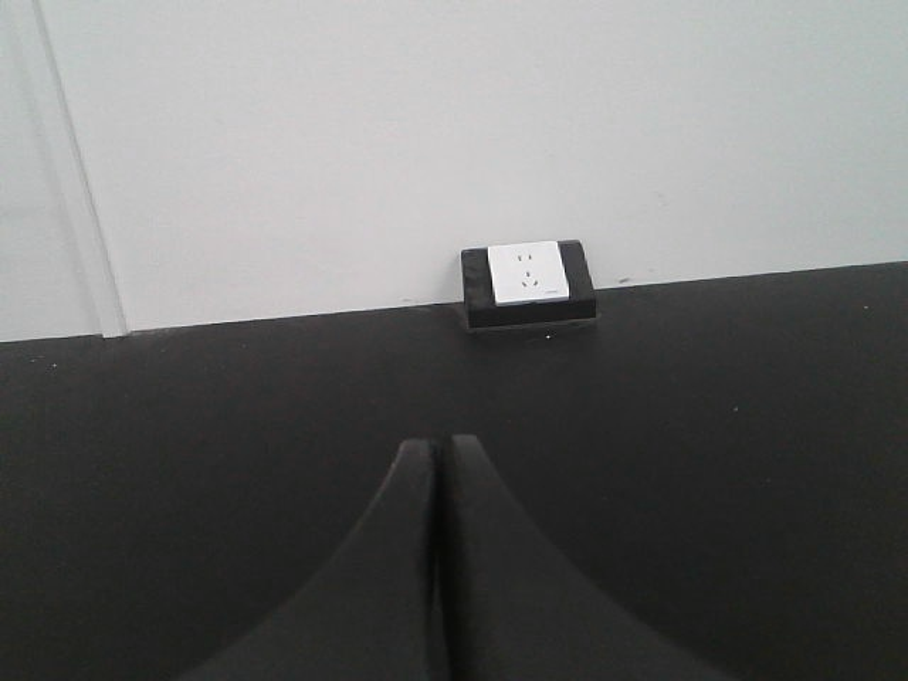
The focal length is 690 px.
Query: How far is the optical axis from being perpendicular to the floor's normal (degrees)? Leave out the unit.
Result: 24
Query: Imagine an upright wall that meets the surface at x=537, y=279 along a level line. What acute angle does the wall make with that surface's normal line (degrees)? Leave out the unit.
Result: 33
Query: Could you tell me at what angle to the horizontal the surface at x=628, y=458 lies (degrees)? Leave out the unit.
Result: 0
